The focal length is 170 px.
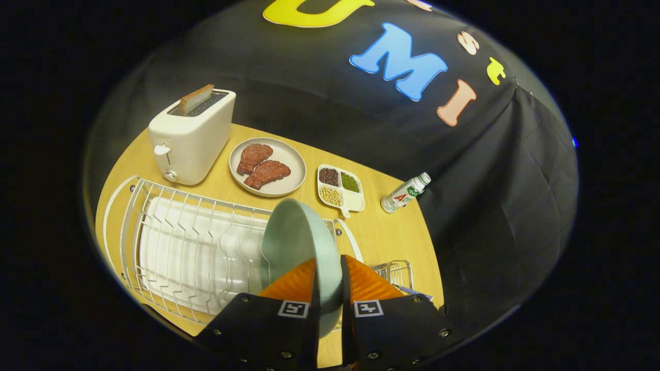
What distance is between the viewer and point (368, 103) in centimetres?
51.7

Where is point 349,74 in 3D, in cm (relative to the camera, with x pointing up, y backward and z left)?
(42.7, -40.5, -4.7)

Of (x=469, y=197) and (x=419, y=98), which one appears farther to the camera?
(x=469, y=197)

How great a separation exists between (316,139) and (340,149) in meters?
0.12

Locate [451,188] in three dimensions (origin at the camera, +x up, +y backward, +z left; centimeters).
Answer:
(2.3, -81.9, -68.0)

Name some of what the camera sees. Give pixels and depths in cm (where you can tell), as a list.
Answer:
- white wire dish rack (180, 247)
- white toaster (191, 136)
- pale green plate (296, 241)
- small wire basket (395, 272)
- wooden table (392, 237): 48.9 cm

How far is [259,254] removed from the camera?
261 mm

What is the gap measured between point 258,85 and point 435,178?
1.03 metres

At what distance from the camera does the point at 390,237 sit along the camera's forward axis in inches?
19.08

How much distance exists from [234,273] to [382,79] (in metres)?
0.71

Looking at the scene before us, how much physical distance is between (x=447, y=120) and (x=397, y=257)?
2.337ft

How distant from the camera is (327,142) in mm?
656

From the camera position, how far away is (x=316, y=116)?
1.768 feet

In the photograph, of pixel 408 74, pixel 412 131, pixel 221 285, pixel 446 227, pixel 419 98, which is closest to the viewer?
pixel 221 285

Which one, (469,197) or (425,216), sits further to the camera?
(425,216)

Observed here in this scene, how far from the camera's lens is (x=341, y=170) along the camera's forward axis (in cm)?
54.4

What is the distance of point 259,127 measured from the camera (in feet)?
1.73

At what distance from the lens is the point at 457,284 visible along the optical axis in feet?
2.25
